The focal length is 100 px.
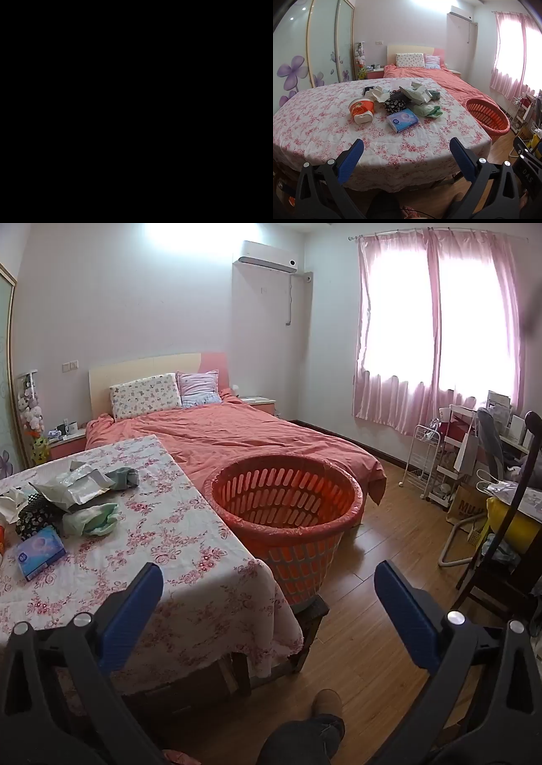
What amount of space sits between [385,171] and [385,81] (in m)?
0.519

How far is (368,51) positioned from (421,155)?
8.845ft

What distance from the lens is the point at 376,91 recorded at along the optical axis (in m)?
0.346

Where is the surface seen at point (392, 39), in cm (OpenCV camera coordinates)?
(-36.7, -172.4, 213.0)

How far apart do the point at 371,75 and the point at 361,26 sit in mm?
1372

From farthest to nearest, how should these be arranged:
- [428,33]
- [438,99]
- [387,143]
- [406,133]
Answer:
[428,33] → [438,99] → [406,133] → [387,143]

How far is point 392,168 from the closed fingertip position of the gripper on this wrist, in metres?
0.111

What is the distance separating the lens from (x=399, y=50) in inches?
87.72

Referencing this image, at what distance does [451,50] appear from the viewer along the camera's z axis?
247.0 cm

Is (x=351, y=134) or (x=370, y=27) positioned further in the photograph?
(x=370, y=27)

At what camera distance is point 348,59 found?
1.902 meters

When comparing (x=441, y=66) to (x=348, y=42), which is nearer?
(x=348, y=42)

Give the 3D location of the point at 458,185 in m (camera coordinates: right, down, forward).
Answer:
(0.476, 0.697, 0.683)

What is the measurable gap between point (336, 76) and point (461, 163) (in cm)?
202.6

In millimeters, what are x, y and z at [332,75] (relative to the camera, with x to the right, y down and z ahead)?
(-1256, -572, 1349)

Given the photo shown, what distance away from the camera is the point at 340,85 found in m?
0.572

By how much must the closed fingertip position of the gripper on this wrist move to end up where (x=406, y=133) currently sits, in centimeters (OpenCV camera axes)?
(-0.3, 2.6, 13.3)

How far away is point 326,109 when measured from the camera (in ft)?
1.084

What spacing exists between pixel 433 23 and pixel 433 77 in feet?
5.808

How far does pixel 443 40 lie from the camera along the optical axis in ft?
7.519

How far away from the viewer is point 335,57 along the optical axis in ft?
4.378

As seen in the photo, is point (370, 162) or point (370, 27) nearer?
point (370, 162)

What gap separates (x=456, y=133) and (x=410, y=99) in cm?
18.3

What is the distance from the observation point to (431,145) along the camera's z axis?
0.760ft

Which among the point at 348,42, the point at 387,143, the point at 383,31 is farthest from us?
the point at 383,31

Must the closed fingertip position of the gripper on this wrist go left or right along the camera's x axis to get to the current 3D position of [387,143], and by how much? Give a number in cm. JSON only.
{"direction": "left", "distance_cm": 4.6}

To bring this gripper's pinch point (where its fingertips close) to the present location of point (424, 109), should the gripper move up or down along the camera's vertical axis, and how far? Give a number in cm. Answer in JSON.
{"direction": "up", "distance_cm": 3.7}
